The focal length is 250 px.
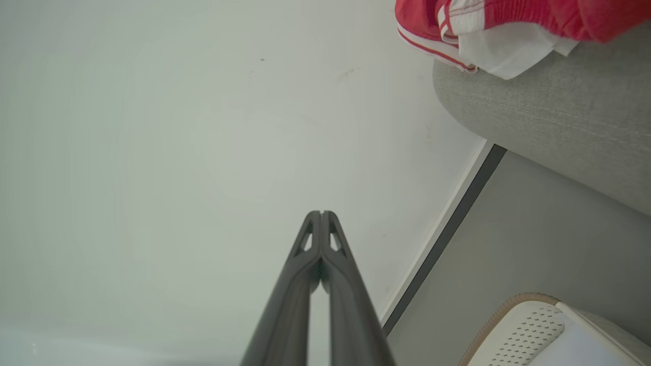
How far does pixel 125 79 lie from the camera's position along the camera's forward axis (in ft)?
1.52

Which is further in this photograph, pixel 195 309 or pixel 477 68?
pixel 195 309

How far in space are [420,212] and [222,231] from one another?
20.54 inches

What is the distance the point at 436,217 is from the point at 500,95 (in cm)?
47.4

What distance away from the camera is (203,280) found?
2.358 feet

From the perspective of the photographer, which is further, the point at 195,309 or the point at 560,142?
the point at 195,309

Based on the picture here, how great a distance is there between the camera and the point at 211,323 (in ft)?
2.66

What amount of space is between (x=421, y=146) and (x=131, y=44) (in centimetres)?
61.6

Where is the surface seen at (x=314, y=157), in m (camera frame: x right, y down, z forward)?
(-0.017, -0.107, 0.564)

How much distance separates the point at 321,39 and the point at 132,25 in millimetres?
339

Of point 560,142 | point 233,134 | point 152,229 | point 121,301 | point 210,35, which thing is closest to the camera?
point 560,142

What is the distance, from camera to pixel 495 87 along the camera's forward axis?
241mm

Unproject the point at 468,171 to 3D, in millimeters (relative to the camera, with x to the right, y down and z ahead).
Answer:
(364, -82, 601)

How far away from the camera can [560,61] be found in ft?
0.55

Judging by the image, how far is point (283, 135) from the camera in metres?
0.54

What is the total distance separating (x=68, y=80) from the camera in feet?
1.50

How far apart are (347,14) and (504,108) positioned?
347 millimetres

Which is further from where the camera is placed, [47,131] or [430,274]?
[430,274]

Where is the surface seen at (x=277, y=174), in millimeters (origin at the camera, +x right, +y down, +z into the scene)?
(-104, -69, 578)

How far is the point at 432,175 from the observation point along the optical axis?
0.61 m

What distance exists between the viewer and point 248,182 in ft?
1.91

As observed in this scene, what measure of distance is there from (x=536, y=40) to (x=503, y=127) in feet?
0.36

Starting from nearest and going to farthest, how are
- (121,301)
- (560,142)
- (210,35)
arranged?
(560,142), (210,35), (121,301)
